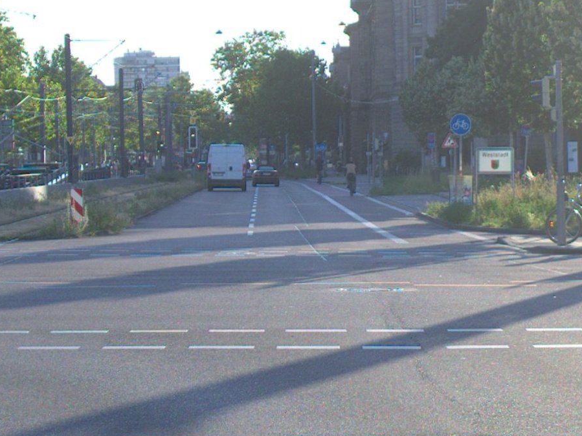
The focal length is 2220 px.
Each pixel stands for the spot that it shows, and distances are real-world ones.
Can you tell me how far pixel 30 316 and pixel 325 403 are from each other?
8.45 metres

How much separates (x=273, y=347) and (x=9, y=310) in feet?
17.9

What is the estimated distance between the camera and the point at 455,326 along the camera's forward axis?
20.4 m

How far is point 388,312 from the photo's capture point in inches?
889

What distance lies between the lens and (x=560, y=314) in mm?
22082

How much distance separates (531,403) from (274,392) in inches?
70.5

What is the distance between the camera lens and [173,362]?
669 inches

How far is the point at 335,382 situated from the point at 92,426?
296cm

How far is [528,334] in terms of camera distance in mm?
19674

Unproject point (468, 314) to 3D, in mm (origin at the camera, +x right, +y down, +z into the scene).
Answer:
(1766, 954, 22058)

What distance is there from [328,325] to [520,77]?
1951 inches

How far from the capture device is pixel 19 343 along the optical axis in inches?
743

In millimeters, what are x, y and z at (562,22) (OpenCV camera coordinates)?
(8449, -6053, 68846)

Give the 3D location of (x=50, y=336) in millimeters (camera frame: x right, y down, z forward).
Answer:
(-2132, 1043, 19663)

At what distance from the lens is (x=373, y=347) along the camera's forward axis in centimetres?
1827

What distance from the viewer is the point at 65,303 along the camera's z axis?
24104 millimetres

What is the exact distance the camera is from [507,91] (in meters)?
70.3
